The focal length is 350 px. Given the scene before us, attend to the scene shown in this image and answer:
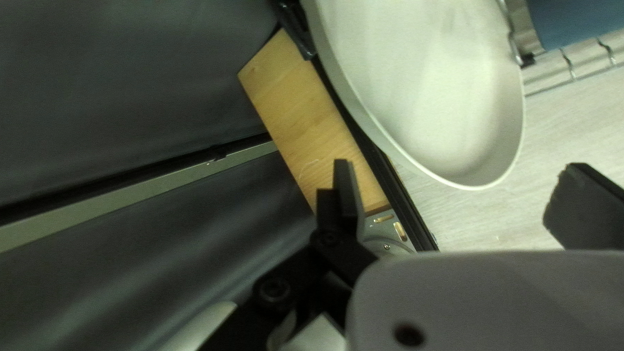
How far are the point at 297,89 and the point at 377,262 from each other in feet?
1.448

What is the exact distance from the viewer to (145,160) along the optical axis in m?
0.552

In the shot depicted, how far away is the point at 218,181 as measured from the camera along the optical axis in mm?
670

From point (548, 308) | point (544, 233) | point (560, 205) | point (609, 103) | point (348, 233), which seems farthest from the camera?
point (544, 233)

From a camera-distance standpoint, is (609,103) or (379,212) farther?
(379,212)

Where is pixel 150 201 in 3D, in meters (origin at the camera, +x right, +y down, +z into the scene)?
(-0.253, 0.040, 0.553)

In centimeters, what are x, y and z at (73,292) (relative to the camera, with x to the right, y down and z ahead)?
(-29.3, 14.5, 43.2)

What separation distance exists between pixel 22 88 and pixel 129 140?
168 mm

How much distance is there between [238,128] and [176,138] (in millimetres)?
156

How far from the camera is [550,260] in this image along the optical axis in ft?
0.258

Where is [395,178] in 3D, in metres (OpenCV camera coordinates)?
(0.111, 0.003, 0.458)

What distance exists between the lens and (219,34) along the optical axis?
475 millimetres

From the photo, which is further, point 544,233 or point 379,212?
point 379,212

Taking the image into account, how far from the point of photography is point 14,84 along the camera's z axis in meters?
0.328

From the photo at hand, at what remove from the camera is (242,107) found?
0.667 meters

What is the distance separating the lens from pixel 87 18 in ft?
1.090

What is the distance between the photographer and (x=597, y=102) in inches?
13.19

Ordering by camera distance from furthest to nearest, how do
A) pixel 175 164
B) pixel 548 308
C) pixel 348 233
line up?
pixel 175 164, pixel 348 233, pixel 548 308

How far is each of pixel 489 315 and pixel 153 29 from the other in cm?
43.7

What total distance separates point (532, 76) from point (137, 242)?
54.3cm

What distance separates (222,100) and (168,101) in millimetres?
116

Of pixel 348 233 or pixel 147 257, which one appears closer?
pixel 348 233

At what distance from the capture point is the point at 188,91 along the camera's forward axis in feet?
1.718
